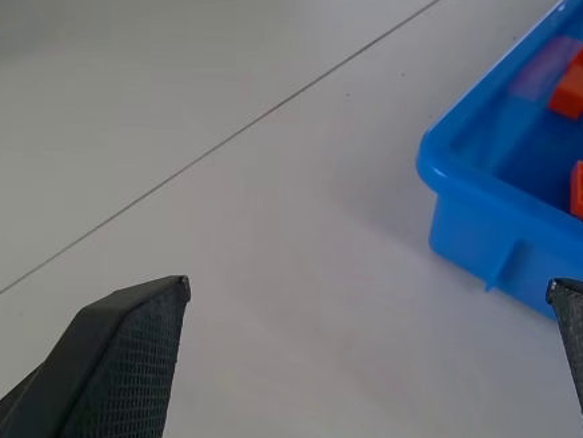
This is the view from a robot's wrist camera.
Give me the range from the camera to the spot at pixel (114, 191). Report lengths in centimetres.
24 cm.
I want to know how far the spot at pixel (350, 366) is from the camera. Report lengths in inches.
It's roughly 8 in from the lens.
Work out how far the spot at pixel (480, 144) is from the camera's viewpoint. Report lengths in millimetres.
Looks like 227 mm.
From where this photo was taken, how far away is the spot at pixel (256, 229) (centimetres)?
23 cm from the camera.
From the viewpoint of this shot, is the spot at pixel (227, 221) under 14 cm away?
Nope.
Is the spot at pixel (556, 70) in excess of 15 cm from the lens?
Yep.
